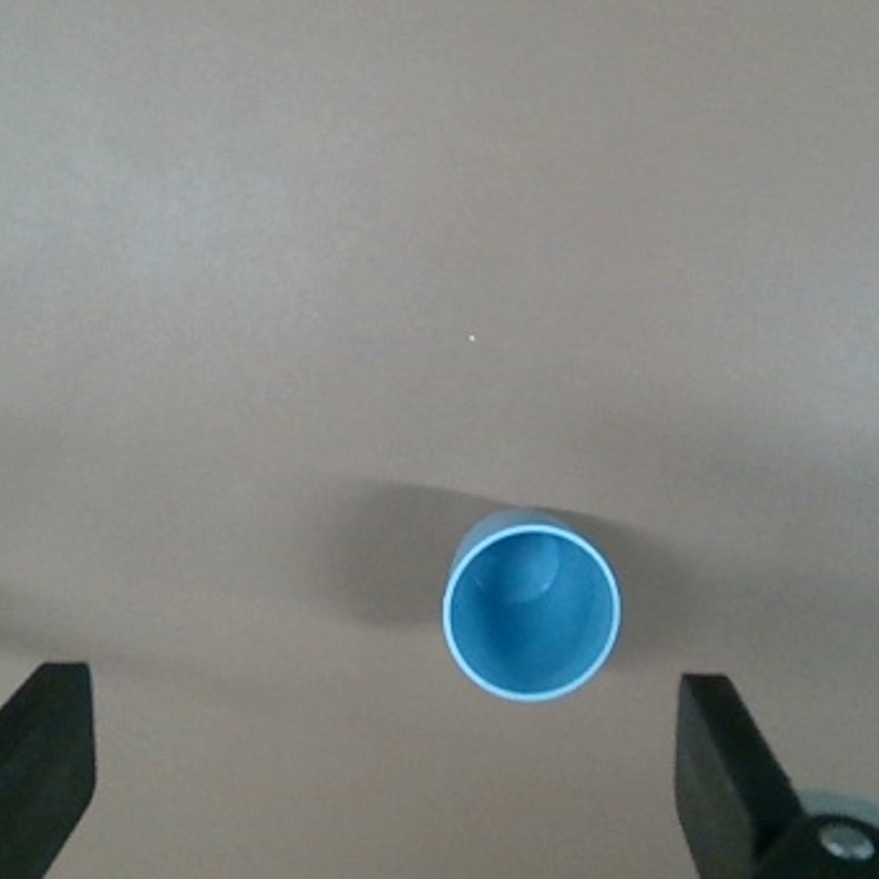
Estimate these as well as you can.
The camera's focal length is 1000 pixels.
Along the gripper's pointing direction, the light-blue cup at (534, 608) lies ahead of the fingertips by 14.1 inches.
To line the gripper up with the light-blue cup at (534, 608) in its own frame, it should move 2.2 inches to the right and 4.2 inches down.
